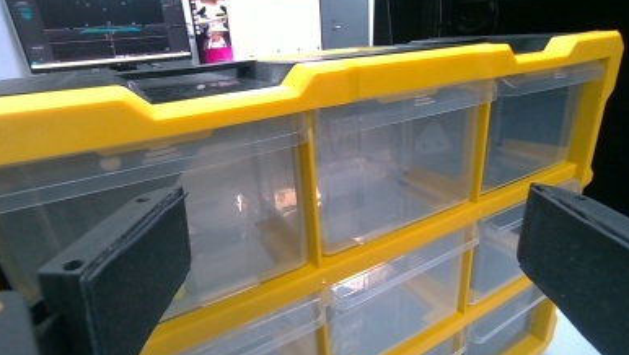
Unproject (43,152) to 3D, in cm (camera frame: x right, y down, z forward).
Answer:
(-8.0, -0.7, 10.4)

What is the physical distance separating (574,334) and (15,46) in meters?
1.697

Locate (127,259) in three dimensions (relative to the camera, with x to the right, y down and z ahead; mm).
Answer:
(-36, 16, 69)

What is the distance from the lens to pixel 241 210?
0.156m

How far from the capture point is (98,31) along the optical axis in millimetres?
1423

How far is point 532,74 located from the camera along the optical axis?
21.3 cm

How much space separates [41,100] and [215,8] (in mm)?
1313

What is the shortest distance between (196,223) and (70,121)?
0.198 ft

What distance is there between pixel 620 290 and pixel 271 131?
112mm

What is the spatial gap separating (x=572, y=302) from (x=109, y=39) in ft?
5.715

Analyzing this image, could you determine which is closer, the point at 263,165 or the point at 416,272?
the point at 263,165

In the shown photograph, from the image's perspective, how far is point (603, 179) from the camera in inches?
33.17

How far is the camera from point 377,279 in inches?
7.88

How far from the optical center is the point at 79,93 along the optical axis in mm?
108

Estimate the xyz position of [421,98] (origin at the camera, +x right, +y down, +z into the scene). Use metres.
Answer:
(0.053, -0.039, 0.174)

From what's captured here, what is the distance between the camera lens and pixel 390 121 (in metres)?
0.167

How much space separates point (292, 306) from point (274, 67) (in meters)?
0.118

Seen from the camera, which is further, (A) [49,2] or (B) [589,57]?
(A) [49,2]

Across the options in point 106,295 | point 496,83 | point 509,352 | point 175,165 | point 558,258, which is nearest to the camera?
point 106,295

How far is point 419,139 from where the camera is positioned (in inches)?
7.81

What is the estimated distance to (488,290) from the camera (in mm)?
282

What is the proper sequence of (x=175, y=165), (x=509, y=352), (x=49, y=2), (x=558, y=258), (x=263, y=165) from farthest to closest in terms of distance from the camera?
(x=49, y=2) > (x=509, y=352) > (x=263, y=165) > (x=175, y=165) > (x=558, y=258)
